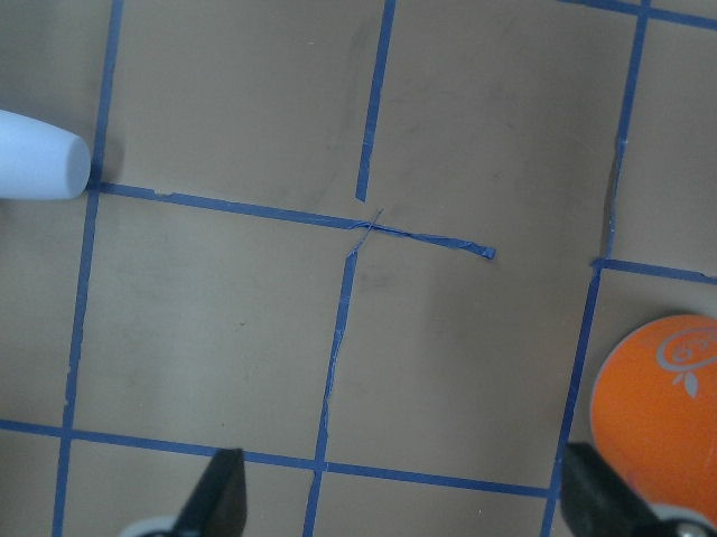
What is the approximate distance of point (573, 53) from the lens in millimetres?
485

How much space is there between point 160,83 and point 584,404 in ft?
1.668

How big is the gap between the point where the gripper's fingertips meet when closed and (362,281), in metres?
0.340

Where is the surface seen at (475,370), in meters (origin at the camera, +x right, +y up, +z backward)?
(0.113, -0.099, -0.510)

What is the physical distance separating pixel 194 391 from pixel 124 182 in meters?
0.207

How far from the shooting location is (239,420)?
0.504m

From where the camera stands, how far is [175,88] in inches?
18.68

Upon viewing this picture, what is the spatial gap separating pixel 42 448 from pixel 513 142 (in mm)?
538

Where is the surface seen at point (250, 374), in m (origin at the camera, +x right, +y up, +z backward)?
(-0.105, -0.100, -0.501)

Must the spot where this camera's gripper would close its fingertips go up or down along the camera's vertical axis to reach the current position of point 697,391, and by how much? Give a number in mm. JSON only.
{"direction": "down", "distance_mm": 32}

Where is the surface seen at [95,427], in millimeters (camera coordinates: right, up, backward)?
(-254, -152, -499)

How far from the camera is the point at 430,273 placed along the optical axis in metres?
0.499

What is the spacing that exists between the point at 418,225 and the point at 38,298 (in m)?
0.363

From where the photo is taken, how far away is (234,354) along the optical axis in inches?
19.61

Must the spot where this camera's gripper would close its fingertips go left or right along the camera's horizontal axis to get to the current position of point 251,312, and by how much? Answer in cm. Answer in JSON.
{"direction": "left", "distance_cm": 11.5}

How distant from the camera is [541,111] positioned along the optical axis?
1.604ft

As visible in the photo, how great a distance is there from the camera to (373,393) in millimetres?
507

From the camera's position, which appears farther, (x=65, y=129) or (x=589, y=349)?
(x=589, y=349)

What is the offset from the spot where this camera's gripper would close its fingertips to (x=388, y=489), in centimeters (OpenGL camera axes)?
(1.6, -16.0, -35.6)

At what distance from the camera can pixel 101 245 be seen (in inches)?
19.07

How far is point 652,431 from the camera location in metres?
0.407

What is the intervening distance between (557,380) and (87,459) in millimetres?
464

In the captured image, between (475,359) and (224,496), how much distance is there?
16.24 inches
